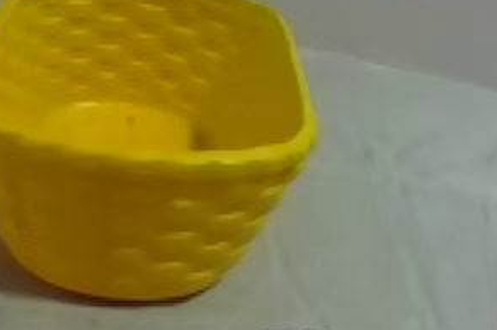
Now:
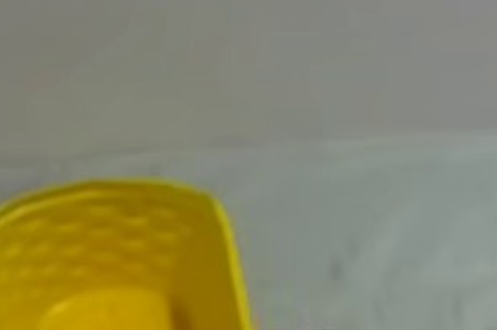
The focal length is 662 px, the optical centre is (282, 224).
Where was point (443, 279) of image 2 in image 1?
[470, 186]
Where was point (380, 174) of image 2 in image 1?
[413, 97]
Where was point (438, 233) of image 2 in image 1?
[467, 153]
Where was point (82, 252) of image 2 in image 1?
[118, 53]
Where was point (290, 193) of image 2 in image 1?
[325, 86]
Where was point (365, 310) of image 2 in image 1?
[392, 188]
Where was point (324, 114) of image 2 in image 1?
[367, 34]
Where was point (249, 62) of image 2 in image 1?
out of view
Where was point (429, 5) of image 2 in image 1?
out of view
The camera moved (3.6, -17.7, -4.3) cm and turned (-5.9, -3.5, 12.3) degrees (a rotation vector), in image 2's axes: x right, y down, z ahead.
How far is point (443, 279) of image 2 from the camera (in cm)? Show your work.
In image 1: (470, 186)
Lens distortion: too large to triangulate
Depth ~ 58.2 cm
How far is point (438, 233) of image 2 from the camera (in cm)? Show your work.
In image 1: (467, 153)
Lens distortion: too large to triangulate
Depth ~ 62.3 cm
